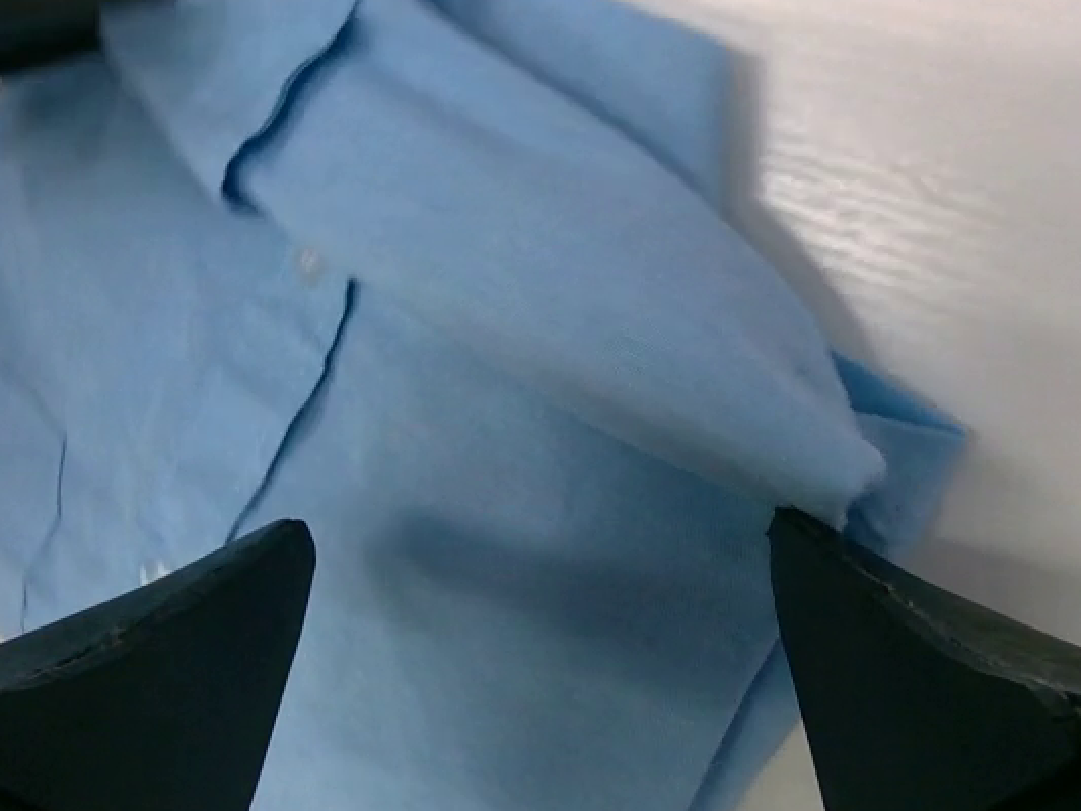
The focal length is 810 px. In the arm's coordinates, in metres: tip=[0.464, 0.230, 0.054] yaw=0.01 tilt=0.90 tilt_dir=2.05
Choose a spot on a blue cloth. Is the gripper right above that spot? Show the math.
Blue cloth: at (368, 256)
Going straight down, the gripper lands at: (567, 519)
Offset right in the picture ≈ -0.037 m
Offset up in the picture ≈ 0.051 m
Picture right, in the arm's axes = (cos(yaw), sin(yaw)) = (cos(0.01), sin(0.01)) = (1.000, 0.010)
Picture up, in the arm's axes = (-sin(yaw), cos(yaw)) = (-0.010, 1.000)
Move = offset right × picture right + offset up × picture up = -0.037 × (1.000, 0.010) + 0.051 × (-0.010, 1.000) = (-0.038, 0.051) m
New position = tip + move = (0.464, 0.230) + (-0.038, 0.051) = (0.426, 0.281) m
Distance to move = √((-0.038)² + 0.051²) = 0.064 m
Lined up (within 0.02 m)? 0.064 ≥ 0.02, so no
